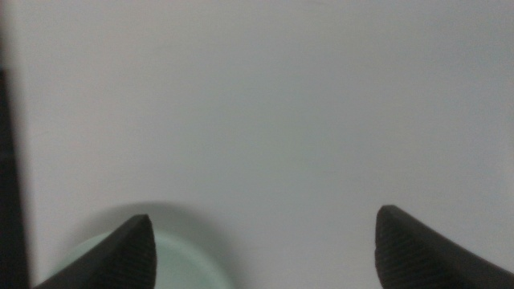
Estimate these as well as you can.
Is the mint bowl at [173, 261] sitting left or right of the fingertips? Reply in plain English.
Pretty sure it's left.
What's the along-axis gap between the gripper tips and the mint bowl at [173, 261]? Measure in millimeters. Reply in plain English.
About 170 millimeters.
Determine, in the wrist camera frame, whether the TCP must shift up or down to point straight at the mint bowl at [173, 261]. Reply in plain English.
It's down.
